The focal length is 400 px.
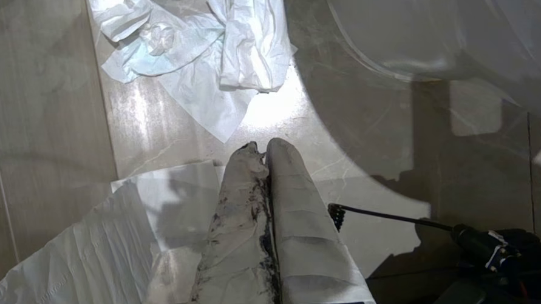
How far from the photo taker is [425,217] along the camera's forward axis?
2.135 feet

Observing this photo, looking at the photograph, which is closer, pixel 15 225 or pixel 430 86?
pixel 15 225

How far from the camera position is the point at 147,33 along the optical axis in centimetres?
57.6

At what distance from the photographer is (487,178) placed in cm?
65.3

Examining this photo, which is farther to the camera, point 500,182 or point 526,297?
point 500,182

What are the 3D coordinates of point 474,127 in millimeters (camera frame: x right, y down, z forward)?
(312, -37, 646)

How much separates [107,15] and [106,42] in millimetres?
43

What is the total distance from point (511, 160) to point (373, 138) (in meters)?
0.218

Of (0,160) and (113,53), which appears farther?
(113,53)

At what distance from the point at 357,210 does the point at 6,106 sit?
0.504m

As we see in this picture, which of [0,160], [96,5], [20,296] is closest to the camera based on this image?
[20,296]

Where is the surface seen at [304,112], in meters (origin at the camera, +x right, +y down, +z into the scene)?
(0.051, -0.060, 0.624)

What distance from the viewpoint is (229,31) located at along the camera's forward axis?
56.3 cm

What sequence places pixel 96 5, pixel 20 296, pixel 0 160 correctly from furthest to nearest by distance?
pixel 96 5 → pixel 0 160 → pixel 20 296

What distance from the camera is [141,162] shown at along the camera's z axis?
61.0 centimetres

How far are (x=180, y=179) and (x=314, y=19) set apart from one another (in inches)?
12.54

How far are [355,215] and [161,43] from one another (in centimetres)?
40.0

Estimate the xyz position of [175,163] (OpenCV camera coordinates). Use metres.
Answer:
(-0.152, 0.019, 0.616)

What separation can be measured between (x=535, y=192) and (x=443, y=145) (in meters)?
0.166

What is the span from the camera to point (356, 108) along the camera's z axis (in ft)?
2.067

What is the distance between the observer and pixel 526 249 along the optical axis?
0.491 meters

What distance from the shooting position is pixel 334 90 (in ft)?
2.052

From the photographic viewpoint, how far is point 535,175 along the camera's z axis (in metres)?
0.660
